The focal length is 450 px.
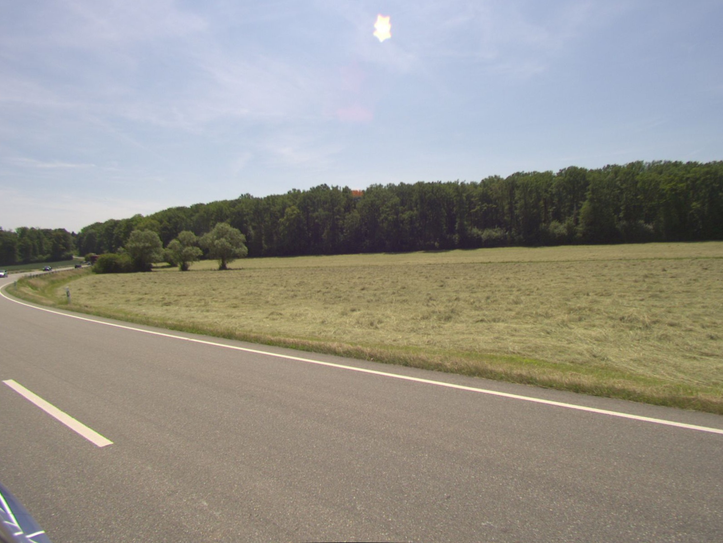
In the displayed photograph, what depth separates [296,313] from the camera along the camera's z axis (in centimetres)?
2184

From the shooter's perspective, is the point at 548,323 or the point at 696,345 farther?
the point at 548,323

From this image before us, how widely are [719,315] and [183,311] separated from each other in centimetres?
2641

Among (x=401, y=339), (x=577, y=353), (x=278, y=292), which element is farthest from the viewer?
(x=278, y=292)

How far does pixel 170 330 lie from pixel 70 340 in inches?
99.0

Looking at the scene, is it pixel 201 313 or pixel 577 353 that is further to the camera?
pixel 201 313

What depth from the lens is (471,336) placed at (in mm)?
13664

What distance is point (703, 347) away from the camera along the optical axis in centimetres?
1087

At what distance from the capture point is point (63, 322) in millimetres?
15735

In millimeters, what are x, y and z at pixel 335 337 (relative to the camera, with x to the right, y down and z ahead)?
(-868, 2148, 15004)

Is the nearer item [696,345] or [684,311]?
[696,345]

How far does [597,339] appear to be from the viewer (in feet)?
39.6

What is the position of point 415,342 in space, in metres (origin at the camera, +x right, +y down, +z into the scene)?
(1.53, 1.96, 12.91)

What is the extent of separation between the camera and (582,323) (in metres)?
15.0

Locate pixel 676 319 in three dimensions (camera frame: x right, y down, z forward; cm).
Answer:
(1080, 161, 1561)

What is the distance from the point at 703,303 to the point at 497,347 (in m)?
14.3

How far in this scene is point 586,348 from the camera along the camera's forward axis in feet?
34.7

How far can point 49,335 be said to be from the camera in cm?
1210

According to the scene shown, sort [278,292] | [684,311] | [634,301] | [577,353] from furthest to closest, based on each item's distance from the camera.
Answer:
1. [278,292]
2. [634,301]
3. [684,311]
4. [577,353]

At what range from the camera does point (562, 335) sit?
12.5 m

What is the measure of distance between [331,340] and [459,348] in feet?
14.8

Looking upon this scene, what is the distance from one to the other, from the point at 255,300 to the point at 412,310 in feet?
48.5

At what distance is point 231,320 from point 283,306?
5.59m
